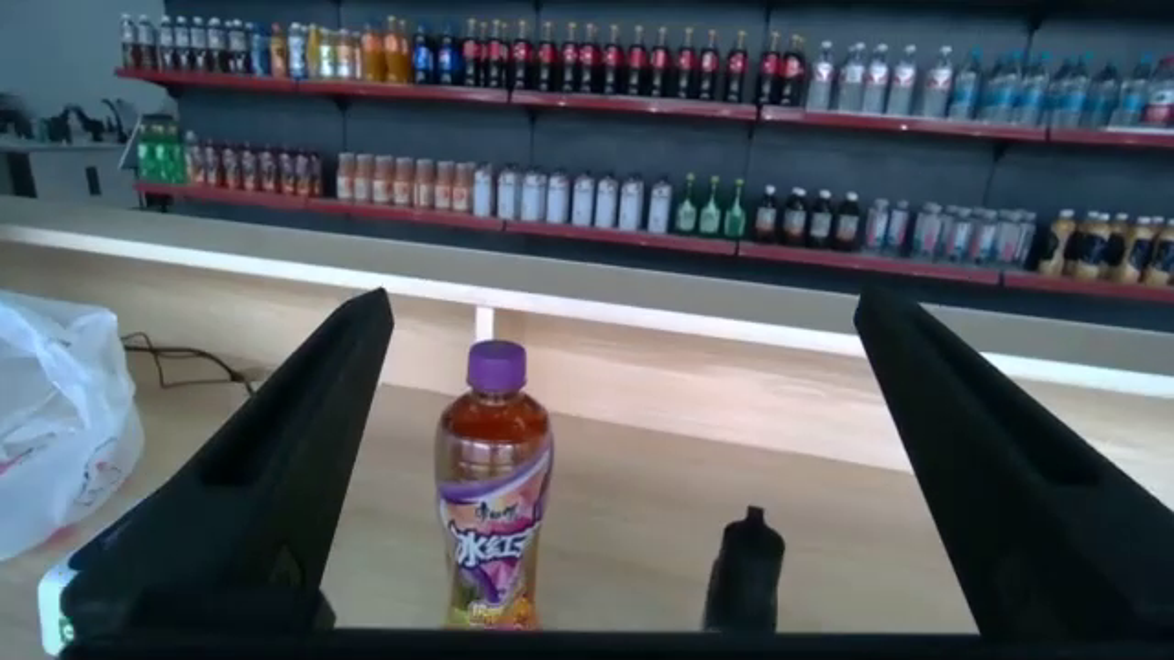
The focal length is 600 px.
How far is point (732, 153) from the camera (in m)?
1.909
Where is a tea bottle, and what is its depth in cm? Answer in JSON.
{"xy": [496, 486], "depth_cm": 29.4}
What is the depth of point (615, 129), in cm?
198.6
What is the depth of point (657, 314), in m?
0.513
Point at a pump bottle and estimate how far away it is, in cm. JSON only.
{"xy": [745, 569], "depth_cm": 28.7}
